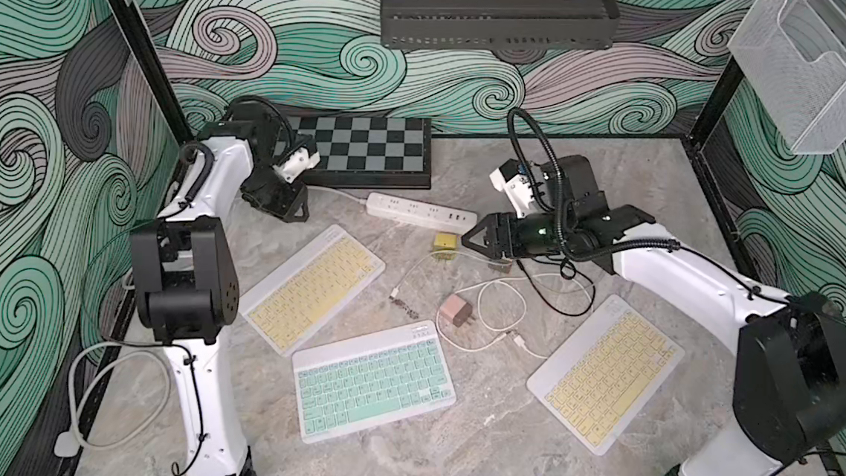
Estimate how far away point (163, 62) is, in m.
1.128
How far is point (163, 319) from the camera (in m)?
0.579
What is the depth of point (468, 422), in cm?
84.0
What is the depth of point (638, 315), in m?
0.953
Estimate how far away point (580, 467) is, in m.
0.800
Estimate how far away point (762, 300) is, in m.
0.493
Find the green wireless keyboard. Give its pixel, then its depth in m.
(347, 383), 0.877 m
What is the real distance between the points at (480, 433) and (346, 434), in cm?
20.6
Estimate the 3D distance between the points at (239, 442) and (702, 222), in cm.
93.5
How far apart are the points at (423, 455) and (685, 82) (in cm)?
92.3
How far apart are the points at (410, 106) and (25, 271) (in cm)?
75.8
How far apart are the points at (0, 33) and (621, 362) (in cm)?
104.5
